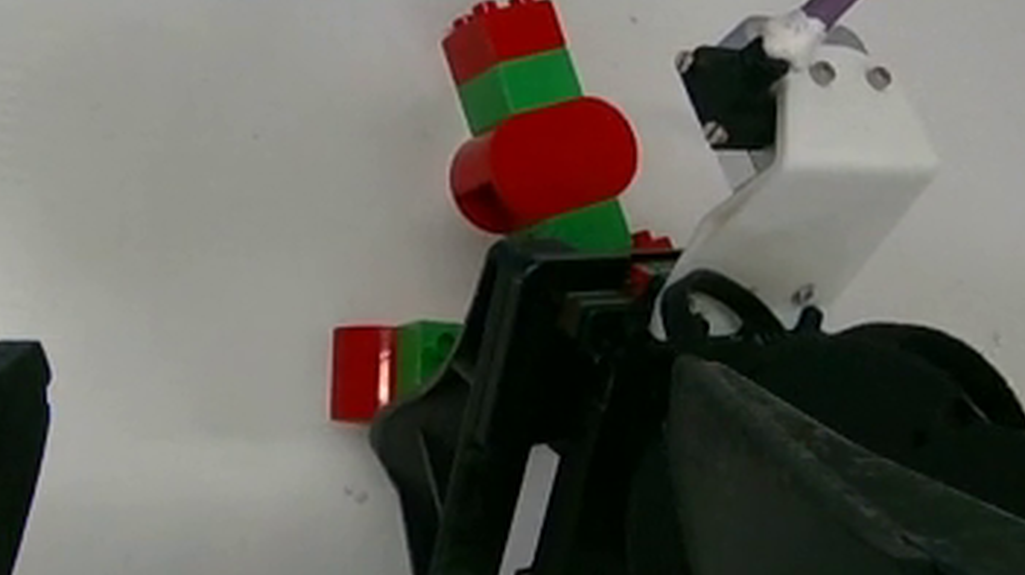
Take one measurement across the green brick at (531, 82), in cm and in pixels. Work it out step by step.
True size ≈ 4.2 cm
Opposite edges: (465, 108), (574, 66)
Size in pixels = √((574 - 465)² + (108 - 66)²) = 117 px
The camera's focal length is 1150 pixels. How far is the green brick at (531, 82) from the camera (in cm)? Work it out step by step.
Distance = focal length × true size / size in pixels = 1150 × 4.2 / 117 = 41.3 cm
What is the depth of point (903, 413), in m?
0.172
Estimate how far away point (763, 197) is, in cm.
25.3
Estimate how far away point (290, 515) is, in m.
0.380
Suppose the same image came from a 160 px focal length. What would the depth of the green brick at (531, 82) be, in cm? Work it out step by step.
Distance = focal length × true size / size in pixels = 160 × 4.2 / 117 = 5.7 cm
